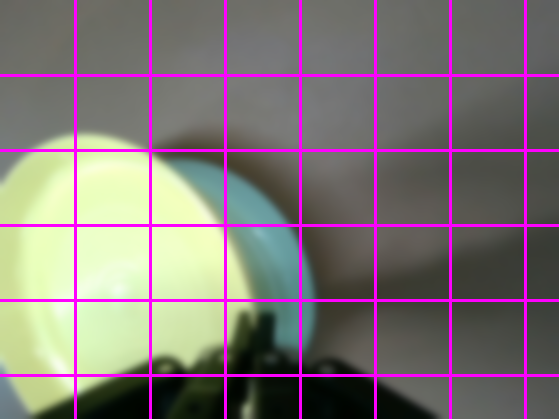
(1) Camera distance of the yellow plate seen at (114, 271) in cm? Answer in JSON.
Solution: {"answer_cm": 18.6}
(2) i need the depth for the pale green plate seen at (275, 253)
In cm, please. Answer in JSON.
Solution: {"answer_cm": 20.3}
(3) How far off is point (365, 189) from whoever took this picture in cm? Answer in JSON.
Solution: {"answer_cm": 18.9}
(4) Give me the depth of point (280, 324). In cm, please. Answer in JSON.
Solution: {"answer_cm": 20.1}
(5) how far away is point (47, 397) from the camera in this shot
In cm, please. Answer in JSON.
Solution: {"answer_cm": 19.8}
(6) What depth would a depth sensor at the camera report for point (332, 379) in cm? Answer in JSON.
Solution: {"answer_cm": 10.4}
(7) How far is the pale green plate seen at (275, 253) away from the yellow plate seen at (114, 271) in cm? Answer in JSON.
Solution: {"answer_cm": 9.1}
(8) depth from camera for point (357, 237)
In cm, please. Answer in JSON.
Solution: {"answer_cm": 19.5}
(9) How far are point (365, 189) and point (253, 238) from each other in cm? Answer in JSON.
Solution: {"answer_cm": 7.1}
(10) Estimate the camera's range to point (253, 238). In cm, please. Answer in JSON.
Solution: {"answer_cm": 20.3}
